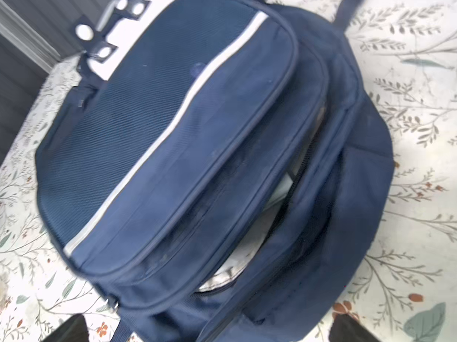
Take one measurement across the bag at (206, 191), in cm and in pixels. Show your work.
Physical size ≈ 27.9 cm
Edges: (37, 202), (391, 179)
Size in pixels = √((391 − 37)² + (202 − 179)²) = 355 px
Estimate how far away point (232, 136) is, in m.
0.160
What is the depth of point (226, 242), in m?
0.152
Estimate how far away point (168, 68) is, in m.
0.218
